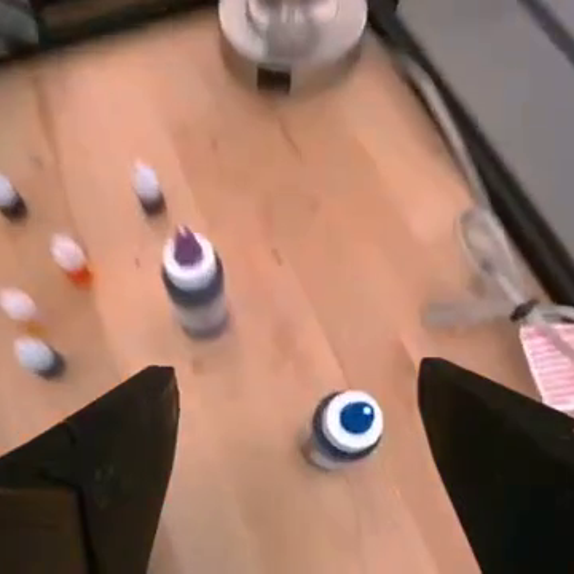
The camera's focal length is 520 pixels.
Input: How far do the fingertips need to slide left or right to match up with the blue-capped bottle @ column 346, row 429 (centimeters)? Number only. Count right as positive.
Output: +3.4
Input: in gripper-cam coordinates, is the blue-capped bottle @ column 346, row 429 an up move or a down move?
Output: down
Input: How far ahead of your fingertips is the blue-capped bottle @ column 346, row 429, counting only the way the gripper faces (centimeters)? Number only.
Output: 10.6
